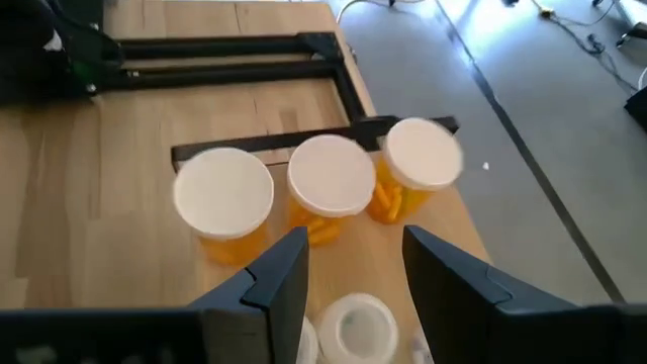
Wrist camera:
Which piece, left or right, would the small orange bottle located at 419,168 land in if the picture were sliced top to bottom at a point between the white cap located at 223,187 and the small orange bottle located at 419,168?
Right.
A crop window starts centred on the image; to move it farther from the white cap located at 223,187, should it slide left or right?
Right.
